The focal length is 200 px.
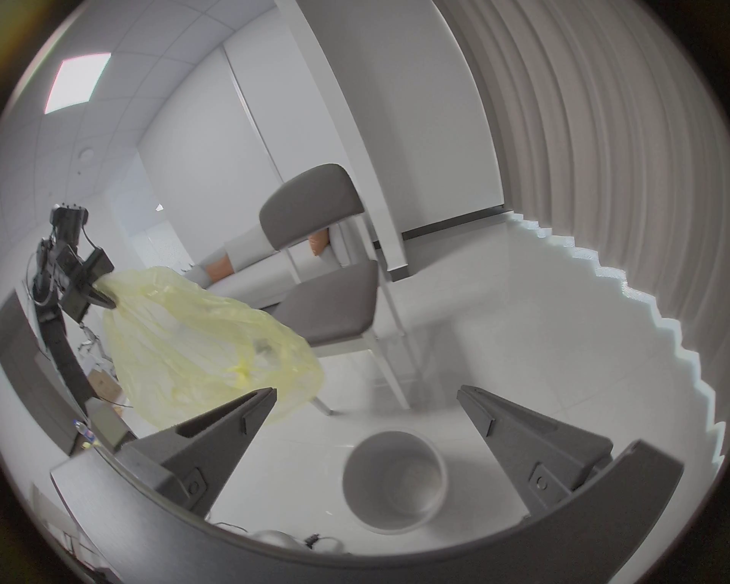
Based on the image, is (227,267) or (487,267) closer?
(487,267)

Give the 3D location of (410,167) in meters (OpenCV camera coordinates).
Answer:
(0.415, -1.114, 1.569)

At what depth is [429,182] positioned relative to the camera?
1.613 m

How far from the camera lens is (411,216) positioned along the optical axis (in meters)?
1.804

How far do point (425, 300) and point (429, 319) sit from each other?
159 mm

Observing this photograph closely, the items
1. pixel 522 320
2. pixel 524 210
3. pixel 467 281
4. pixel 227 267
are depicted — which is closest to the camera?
pixel 522 320

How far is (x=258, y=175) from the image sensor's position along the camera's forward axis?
5.600 ft

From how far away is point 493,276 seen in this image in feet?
3.317

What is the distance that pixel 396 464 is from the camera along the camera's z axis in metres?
0.472

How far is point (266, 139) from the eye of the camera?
1509 millimetres

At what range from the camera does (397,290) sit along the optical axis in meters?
1.277

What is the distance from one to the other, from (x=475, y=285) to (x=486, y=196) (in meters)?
1.185

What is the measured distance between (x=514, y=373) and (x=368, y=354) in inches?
24.62

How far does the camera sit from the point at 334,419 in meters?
0.693

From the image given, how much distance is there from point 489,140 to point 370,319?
2.012 m

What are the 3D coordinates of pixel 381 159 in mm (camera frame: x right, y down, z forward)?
(148, -1189, 1561)

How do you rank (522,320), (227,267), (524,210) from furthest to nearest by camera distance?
(227,267)
(524,210)
(522,320)

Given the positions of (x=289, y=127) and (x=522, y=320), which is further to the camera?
(x=289, y=127)

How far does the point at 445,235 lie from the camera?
1699 mm

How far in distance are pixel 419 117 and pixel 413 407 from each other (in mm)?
2057

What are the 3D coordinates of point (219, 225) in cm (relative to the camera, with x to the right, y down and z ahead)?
(-177.9, -81.5, 202.1)

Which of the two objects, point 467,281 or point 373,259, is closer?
point 373,259

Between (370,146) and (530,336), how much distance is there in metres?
1.798
